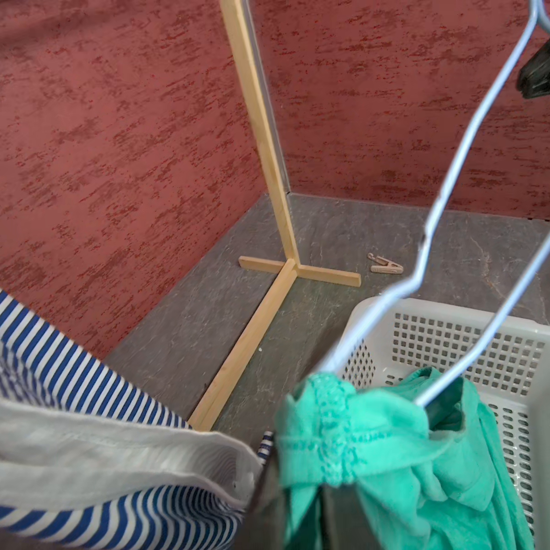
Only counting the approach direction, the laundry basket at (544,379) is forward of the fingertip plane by 20.3 cm.
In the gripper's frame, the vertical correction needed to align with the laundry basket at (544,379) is 17.5 cm down.
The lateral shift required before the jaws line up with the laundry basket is 27.7 cm to the right.
